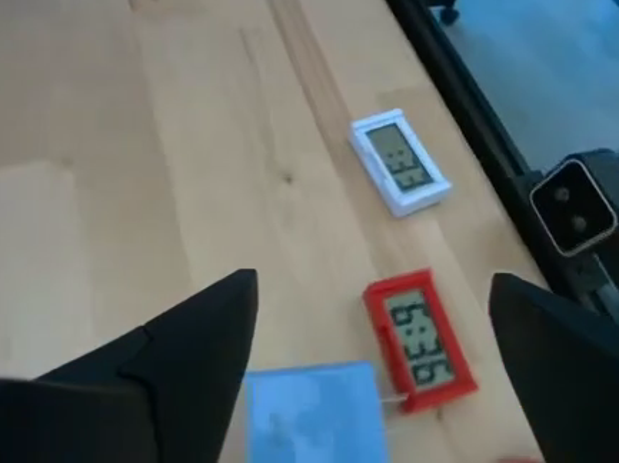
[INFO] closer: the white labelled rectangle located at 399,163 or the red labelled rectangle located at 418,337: The red labelled rectangle
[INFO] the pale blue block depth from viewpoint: 7 inches
